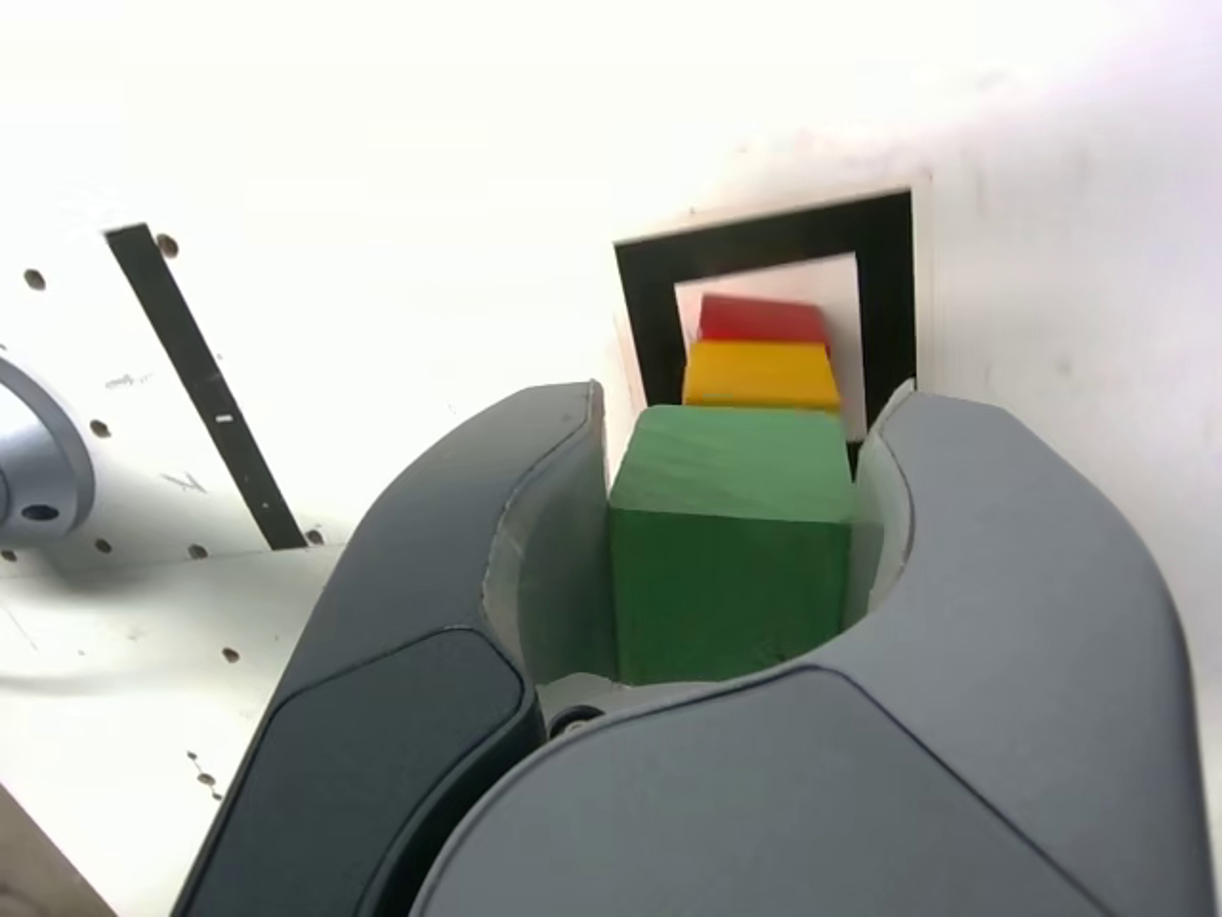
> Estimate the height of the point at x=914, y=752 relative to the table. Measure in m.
0.216 meters
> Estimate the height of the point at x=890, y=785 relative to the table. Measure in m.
0.219 meters
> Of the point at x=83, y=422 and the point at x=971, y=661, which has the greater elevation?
The point at x=971, y=661
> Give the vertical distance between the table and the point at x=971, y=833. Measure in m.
0.222 meters
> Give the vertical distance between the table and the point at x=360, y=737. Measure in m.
0.215 meters
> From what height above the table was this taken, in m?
0.257 meters
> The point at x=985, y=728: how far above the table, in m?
0.214 meters
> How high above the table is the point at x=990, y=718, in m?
0.213 meters
